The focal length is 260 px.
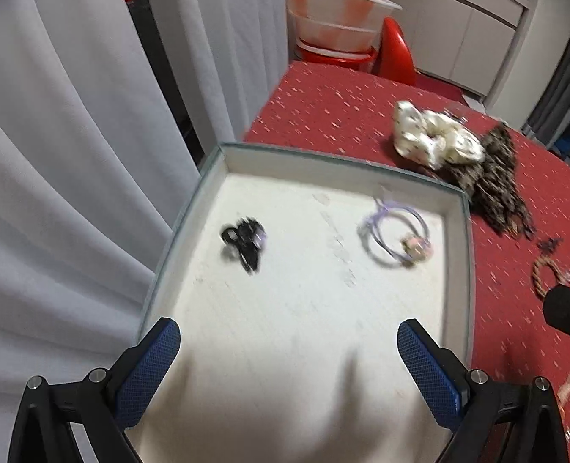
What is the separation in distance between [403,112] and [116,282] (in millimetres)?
417

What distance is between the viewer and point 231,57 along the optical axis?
46.0 centimetres

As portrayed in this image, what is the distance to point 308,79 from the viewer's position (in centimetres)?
31.6

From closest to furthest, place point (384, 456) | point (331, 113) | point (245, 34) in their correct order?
point (384, 456), point (331, 113), point (245, 34)

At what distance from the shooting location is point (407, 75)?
536mm

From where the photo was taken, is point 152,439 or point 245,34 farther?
point 245,34

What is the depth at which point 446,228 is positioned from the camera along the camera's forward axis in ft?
0.651

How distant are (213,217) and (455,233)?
203 mm

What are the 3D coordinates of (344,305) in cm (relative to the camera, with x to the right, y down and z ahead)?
(4.2, 5.2, 17.5)

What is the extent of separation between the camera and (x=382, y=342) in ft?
0.528

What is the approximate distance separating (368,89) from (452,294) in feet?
0.920

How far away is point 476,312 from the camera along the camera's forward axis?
0.549ft

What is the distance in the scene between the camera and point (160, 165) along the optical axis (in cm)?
36.9

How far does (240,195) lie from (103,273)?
9.36 inches

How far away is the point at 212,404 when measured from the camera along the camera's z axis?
14.5 cm

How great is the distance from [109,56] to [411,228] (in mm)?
362

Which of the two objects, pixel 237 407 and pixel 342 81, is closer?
pixel 237 407

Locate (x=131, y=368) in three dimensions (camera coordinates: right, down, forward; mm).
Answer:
(-50, 44, 66)

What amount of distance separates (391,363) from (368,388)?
0.024m

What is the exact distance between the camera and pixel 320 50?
826mm

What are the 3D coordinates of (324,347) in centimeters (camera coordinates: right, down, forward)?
(2.6, 7.8, 16.2)

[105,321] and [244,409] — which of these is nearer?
[244,409]

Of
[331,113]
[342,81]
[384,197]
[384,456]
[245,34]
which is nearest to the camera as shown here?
[384,456]
